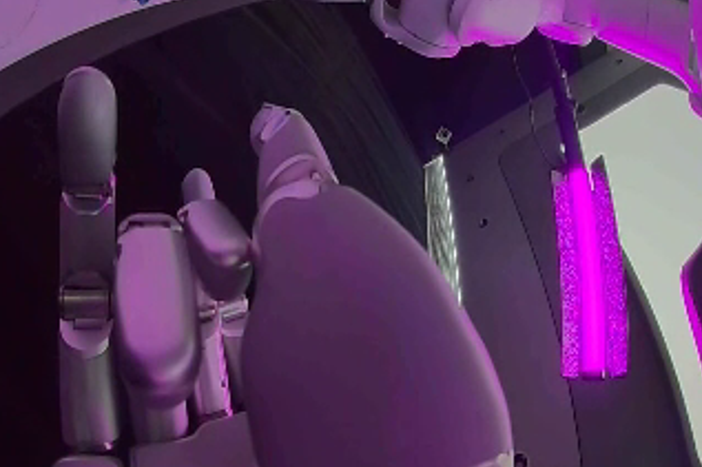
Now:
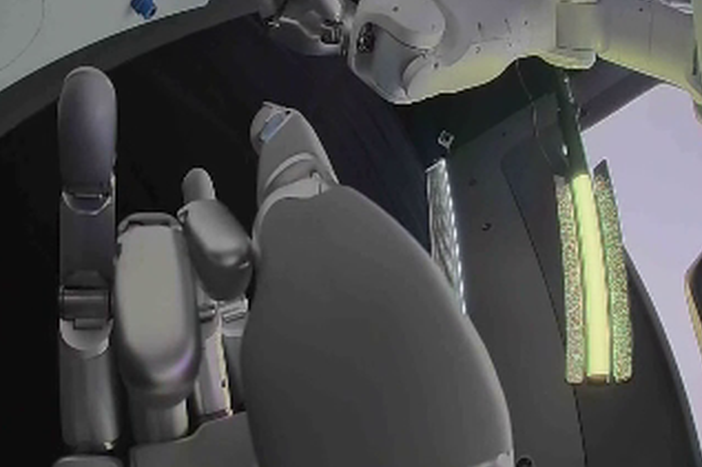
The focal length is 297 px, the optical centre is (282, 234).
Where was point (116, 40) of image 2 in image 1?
[112, 26]
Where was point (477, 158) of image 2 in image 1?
[475, 155]
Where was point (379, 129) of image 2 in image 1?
[377, 124]
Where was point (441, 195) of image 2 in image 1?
[439, 193]
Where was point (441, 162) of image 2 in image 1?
[439, 158]
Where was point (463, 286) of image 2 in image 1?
[461, 284]
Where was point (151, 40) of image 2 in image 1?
[147, 28]
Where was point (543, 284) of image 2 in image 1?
[539, 281]
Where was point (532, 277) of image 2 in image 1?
[528, 274]
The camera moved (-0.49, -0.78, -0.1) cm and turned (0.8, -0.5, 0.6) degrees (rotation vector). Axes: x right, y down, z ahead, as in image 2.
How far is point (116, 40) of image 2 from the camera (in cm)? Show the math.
Match in image 1: (112, 26)
Lens distortion: too large to triangulate
Estimated depth ≈ 28.8 cm
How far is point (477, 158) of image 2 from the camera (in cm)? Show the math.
Match in image 1: (475, 155)
Lens distortion: too large to triangulate
Estimated depth ≈ 212.5 cm
